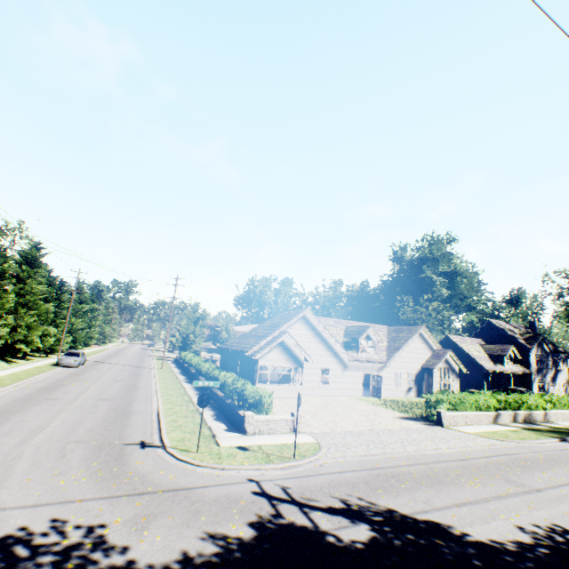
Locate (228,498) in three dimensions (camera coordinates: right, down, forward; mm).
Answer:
(-1517, 5745, 7645)

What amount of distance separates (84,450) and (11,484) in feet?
8.43

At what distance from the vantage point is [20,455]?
9070mm

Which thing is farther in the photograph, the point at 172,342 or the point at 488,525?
the point at 172,342

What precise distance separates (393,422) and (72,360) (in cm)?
3133

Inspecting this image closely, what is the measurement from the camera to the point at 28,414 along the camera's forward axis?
13.2m

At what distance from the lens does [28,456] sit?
905 centimetres

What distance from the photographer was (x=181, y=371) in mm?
34875

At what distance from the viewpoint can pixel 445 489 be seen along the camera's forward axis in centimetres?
930

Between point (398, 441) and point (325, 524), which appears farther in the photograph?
point (398, 441)

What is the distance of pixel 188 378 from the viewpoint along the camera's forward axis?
29.2m

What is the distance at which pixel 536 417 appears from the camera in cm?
2241

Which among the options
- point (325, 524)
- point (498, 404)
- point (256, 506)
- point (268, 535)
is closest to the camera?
point (268, 535)

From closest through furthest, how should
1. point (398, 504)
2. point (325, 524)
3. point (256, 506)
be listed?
point (325, 524)
point (256, 506)
point (398, 504)

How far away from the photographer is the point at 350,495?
8.38m

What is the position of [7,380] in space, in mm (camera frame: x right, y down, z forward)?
(-19727, 6808, 20266)

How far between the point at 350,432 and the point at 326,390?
11.5m

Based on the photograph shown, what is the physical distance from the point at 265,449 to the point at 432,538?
622cm

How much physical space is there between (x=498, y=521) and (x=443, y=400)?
12673 mm

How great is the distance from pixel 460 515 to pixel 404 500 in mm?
1445

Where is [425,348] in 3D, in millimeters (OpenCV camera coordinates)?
(16051, 7342, 32406)

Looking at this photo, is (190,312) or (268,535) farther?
(190,312)

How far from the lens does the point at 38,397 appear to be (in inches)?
650
